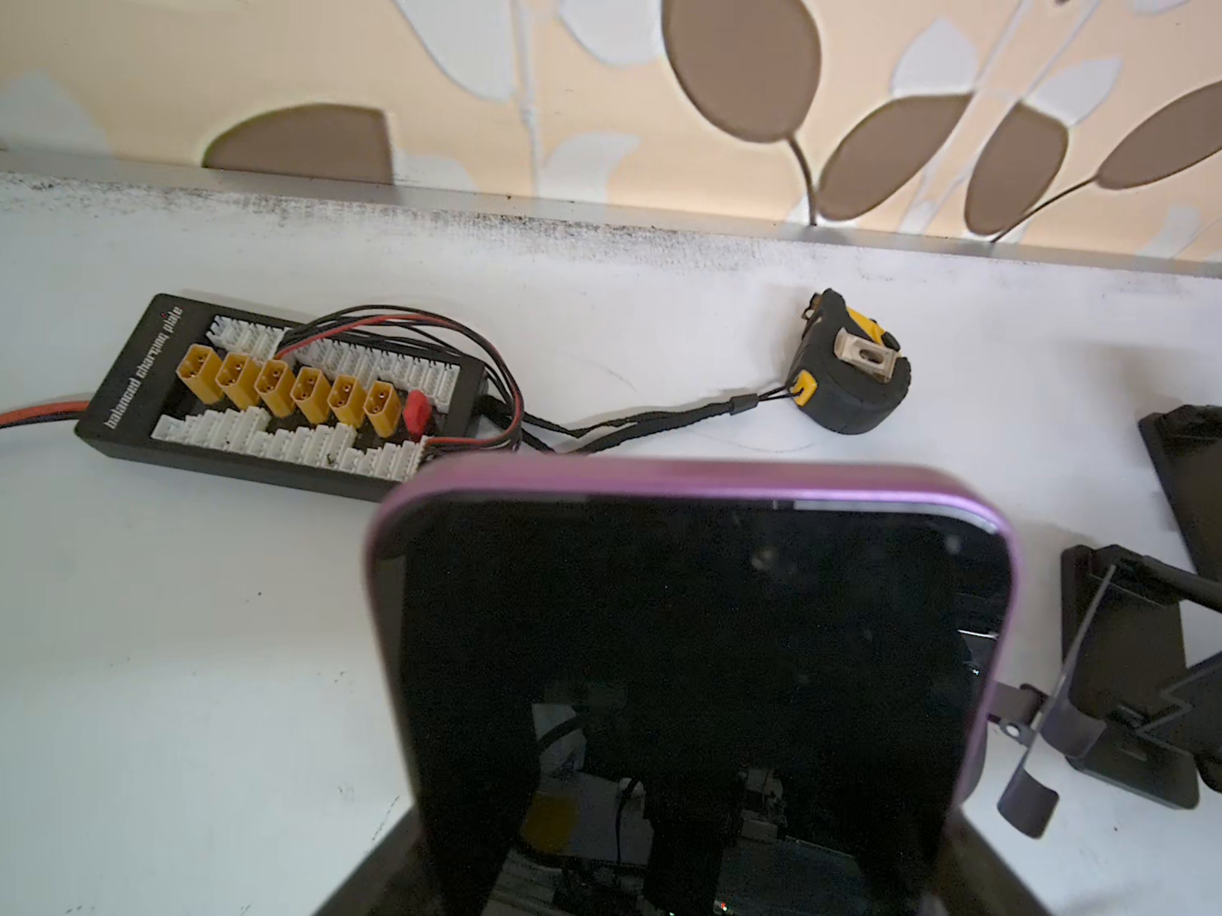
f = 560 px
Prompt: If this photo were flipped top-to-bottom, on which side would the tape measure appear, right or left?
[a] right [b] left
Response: a

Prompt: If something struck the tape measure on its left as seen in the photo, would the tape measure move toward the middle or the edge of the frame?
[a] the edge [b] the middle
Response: a

